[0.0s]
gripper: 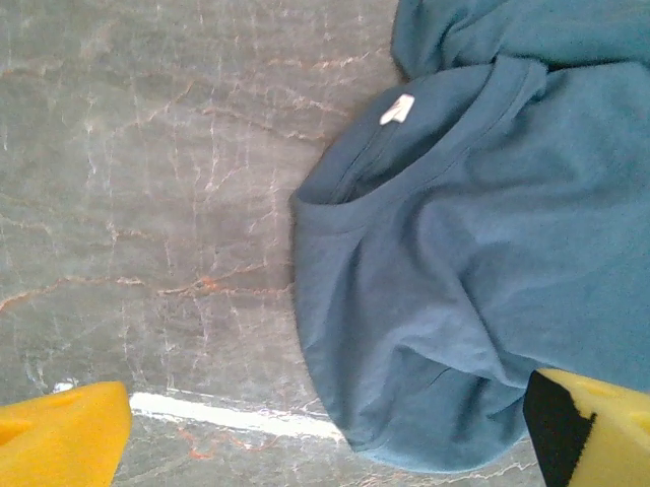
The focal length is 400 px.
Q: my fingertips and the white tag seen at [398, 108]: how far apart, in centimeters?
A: roughly 18.0 centimetres
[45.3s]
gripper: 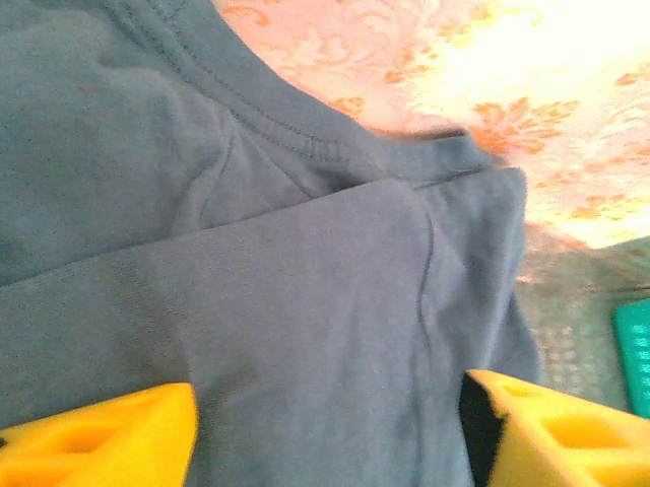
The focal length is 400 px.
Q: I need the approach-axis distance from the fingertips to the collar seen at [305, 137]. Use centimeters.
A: roughly 7.6 centimetres
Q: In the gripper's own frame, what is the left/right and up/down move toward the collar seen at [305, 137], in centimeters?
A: left by 0.7 centimetres / up by 4.4 centimetres
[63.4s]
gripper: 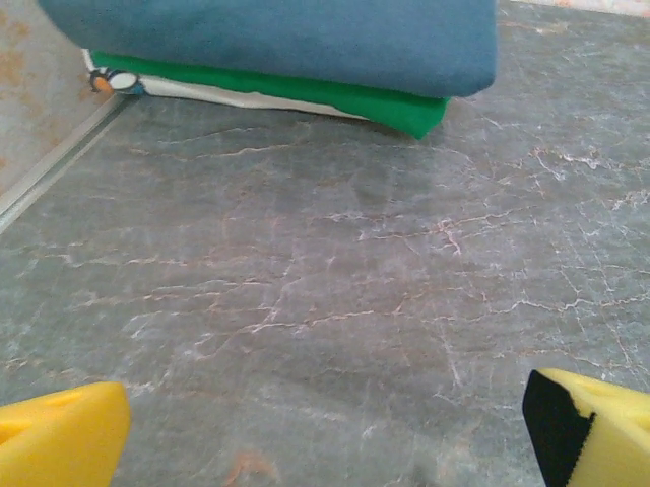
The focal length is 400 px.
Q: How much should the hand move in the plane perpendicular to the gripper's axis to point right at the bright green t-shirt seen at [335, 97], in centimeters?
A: right by 0.5 centimetres / up by 4.9 centimetres
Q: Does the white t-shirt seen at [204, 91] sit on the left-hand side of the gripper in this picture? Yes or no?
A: yes
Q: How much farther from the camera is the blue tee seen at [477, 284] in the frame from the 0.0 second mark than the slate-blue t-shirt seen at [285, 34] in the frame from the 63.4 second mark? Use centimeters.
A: 6.4 centimetres
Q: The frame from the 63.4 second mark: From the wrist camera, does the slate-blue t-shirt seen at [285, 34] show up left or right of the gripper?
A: left
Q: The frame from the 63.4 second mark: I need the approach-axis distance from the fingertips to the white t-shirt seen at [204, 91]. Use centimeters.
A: roughly 21.1 centimetres
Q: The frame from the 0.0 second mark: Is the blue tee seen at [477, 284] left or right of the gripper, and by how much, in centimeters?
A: right by 9.6 centimetres
